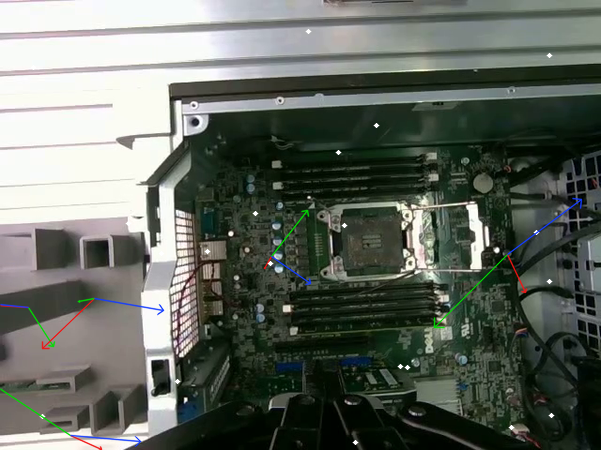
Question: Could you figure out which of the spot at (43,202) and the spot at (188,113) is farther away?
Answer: the spot at (43,202)

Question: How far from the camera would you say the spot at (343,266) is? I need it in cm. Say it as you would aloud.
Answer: thirty-six centimetres

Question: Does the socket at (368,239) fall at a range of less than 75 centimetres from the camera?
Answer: yes

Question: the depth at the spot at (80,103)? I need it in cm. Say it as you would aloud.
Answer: thirty-eight centimetres

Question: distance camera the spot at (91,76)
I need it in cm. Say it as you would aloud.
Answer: thirty-eight centimetres

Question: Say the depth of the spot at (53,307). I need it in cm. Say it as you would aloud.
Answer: thirty-three centimetres

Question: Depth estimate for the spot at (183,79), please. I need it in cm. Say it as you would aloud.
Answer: thirty-eight centimetres

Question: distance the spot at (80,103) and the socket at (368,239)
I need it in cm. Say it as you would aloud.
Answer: thirty-three centimetres

